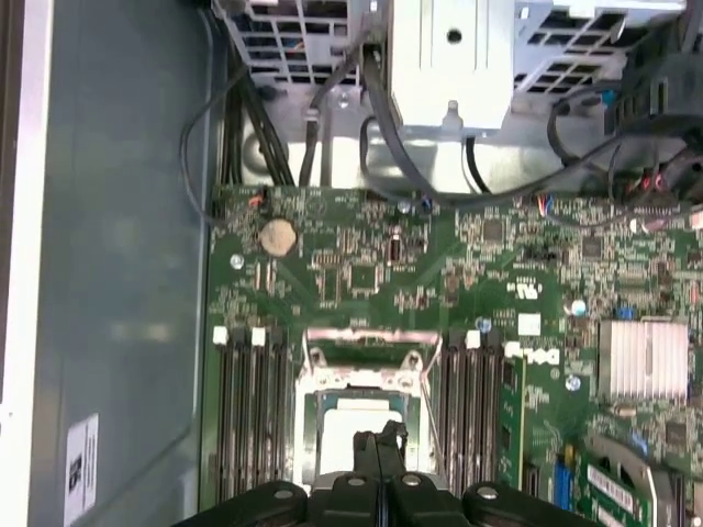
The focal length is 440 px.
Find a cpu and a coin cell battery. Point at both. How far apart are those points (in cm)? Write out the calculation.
Cpu: pixel (349, 419), depth ≈ 24.0 cm
Coin cell battery: pixel (277, 236), depth ≈ 24.6 cm
Gap in the image plane ≈ 11.0 cm
Depth gap = 24.6 - 24.0 = 0.6 cm
Total distance = √(gap in the image plane² + depth gap²) = √(11.0² + 0.6²) = 11.0 cm
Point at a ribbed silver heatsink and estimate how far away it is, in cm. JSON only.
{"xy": [642, 357], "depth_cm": 24.2}
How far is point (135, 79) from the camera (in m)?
0.165
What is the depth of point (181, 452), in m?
0.224
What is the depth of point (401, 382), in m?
0.243
